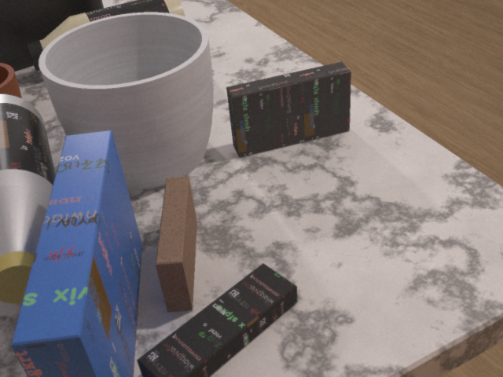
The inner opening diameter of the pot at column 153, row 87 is 11.6 centimetres.
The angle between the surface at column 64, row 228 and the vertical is 90 deg.
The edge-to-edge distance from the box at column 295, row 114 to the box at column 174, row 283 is 8.2 centimetres.
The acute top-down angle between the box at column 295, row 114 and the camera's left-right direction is 17 deg.
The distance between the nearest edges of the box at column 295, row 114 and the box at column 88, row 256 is 11.7 centimetres.
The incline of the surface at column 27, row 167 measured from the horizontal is 38 deg.
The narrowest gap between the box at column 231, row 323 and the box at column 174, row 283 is 1.5 centimetres.
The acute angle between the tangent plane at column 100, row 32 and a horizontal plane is 90 deg.
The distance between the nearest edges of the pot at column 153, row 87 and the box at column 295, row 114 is 1.0 centimetres.
